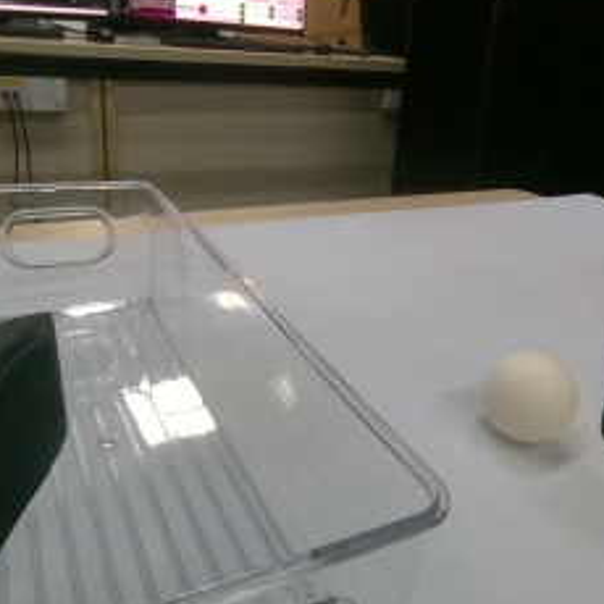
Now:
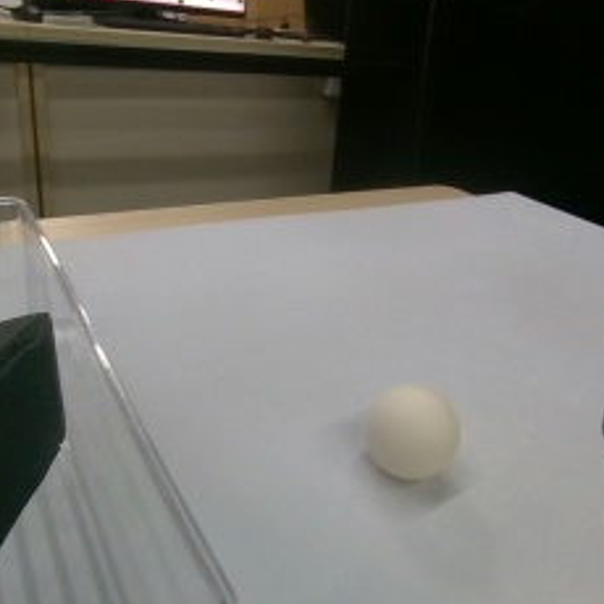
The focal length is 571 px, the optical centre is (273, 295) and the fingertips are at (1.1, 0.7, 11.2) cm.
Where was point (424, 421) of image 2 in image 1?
[544, 385]
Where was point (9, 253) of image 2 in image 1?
[135, 233]
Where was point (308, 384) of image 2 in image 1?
[415, 359]
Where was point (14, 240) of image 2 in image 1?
[141, 221]
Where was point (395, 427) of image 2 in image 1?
[515, 391]
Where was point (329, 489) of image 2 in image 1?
[451, 450]
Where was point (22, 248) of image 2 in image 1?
[148, 228]
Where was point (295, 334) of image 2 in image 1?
[395, 316]
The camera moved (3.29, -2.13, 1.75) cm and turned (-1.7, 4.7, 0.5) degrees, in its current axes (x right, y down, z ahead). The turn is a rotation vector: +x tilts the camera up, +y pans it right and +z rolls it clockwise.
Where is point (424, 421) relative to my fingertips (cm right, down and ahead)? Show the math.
In image 1: (544, 385)
Lens distortion: small
Without the rotation = (544, 385) rotated by (1.7, -4.7, -0.5) degrees = (488, 363)
Disparity in x = 488 - 424 = 64 px
Pixels from centre = 488 - 273 = 215 px
Depth = (focal length * move right - pixels from centre * move ahead) / disparity = (571 * 3.29 - 215 * 1.75) / 64 = (1878.59 - 376.25) / 64 = 1502.34 / 64 = 23.5 cm
Right of the camera = (x - centre x) * depth / focal length = (424 - 273) * 23.5 / 571 = 6.2 cm
Down from the camera = (y - centre y) * depth / focal length = (421 - 295) * 23.5 / 571 = 5.2 cm
Offset = (right, down, depth) - fingertips = (6.2, 5.2, 23.5) - (1.1, 0.7, 11.2) = (5.1, 4.5, 12.3) cm
Would closing now pinch that exact spot? no
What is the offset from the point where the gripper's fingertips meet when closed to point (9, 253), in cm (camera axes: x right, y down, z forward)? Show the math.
In image 1: (135, 233)
Lens distortion: small
Without the rotation = (135, 233) rotated by (1.7, -4.7, -0.5) degrees = (83, 216)
Disparity in x = 83 - 9 = 74 px
Pixels from centre = 83 - 273 = -190 px
Depth = (focal length * move right - pixels from centre * move ahead) / disparity = (571 * 3.29 - (-190) * 1.75) / 74 = (1878.59 - (-332.5)) / 74 = 2211.09 / 74 = 29.9 cm
Right of the camera = (x - centre x) * depth / focal length = (9 - 273) * 29.9 / 571 = -13.8 cm
Down from the camera = (y - centre y) * depth / focal length = (253 - 295) * 29.9 / 571 = -2.2 cm
Offset = (right, down, depth) - fingertips = (-13.8, -2.2, 29.9) - (1.1, 0.7, 11.2) = (-14.9, -2.9, 18.7) cm
Would closing now pinch that exact spot? no
